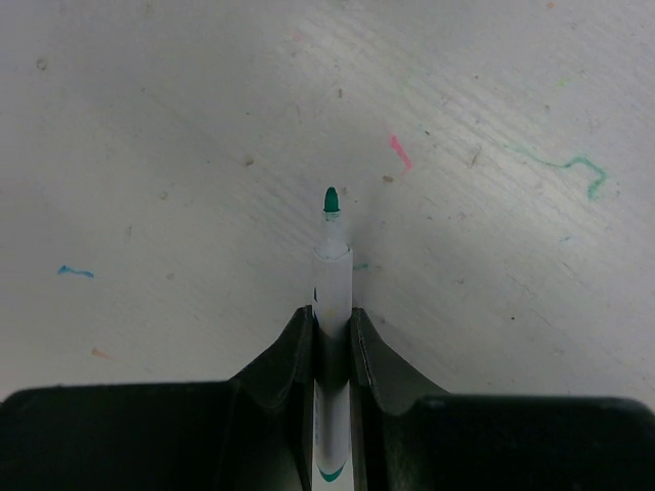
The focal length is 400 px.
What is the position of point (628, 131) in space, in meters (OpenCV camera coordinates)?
(0.093, -0.038, 0.126)

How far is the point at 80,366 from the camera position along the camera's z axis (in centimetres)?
17.5

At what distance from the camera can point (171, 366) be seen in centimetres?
16.9

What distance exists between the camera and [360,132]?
0.450ft

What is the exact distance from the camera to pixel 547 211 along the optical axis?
0.442 ft

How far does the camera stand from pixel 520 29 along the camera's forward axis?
12.4 centimetres

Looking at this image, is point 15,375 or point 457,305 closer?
point 457,305

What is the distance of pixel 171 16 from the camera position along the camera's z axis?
0.449ft

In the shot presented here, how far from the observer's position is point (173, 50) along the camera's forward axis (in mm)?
139

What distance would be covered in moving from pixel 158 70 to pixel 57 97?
42 millimetres

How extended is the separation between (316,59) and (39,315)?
15.8 centimetres

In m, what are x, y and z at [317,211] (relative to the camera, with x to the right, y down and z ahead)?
(-0.006, -0.015, 0.145)

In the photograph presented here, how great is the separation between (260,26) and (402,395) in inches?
4.89

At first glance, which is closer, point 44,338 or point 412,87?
point 412,87

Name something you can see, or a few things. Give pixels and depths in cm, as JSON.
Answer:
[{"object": "bare-tipped pen", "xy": [332, 268], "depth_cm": 13.6}]

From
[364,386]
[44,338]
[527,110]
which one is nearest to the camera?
[364,386]

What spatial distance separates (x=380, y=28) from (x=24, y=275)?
0.173 m

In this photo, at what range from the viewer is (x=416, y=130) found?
0.442ft
